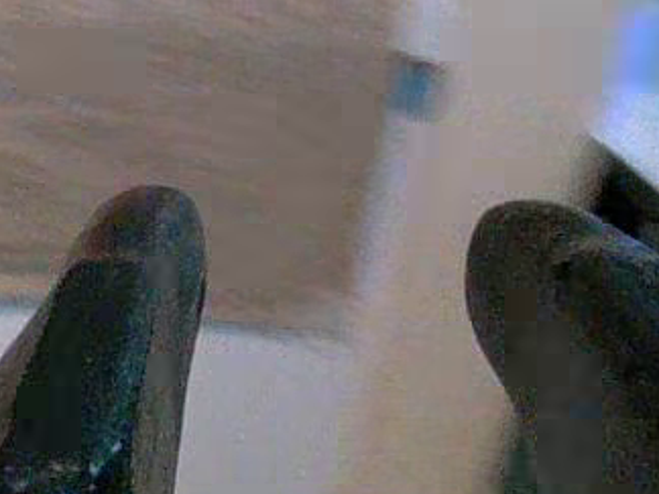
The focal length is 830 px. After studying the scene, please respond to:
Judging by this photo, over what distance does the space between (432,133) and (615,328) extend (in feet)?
1.261

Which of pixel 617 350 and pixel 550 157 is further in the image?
pixel 550 157

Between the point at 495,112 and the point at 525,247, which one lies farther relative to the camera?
the point at 495,112

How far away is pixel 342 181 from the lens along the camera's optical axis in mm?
462

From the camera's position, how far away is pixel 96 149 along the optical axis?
1.427 feet

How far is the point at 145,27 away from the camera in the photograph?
403mm

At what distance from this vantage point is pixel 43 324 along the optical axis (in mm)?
69

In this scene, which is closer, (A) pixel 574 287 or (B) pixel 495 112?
(A) pixel 574 287

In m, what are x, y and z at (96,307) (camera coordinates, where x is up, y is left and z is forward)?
(-0.005, 0.020, 0.070)

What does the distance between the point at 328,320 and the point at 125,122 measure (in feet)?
0.576

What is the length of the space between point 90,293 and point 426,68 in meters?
0.377

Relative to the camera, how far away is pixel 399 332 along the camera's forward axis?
0.521m

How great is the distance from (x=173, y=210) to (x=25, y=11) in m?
0.343

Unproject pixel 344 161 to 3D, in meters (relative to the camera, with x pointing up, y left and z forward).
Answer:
(0.047, -0.008, 0.454)

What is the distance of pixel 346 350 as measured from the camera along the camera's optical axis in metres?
0.528

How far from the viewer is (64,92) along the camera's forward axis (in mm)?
416

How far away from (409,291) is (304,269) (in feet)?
0.216

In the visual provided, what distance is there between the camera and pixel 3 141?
42.7 centimetres

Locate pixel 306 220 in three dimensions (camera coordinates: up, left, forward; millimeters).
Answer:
(15, 13, 473)

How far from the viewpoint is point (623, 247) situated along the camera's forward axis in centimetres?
8.3

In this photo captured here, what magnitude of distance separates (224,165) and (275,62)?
0.214 ft
